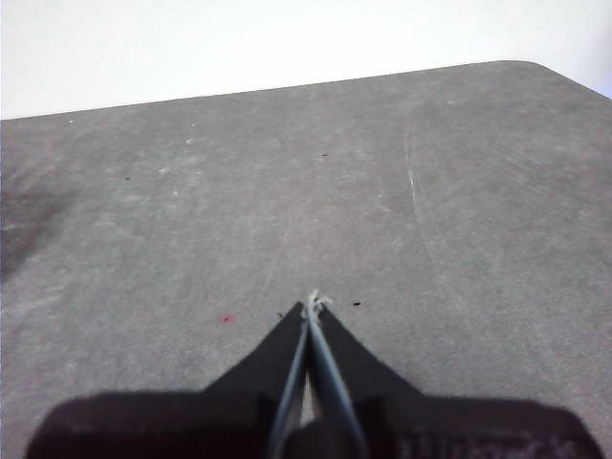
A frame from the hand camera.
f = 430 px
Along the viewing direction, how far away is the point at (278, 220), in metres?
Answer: I'd say 0.385 m.
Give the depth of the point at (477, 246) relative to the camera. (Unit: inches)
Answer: That's 13.1 in.
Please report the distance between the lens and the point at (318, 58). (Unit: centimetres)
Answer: The camera is 69.1 cm from the point at (318, 58).
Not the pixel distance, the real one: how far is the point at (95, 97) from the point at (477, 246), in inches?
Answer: roughly 25.1 in
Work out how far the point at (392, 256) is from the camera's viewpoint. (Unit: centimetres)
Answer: Estimated at 33.1 cm.
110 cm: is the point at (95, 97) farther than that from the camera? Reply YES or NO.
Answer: NO
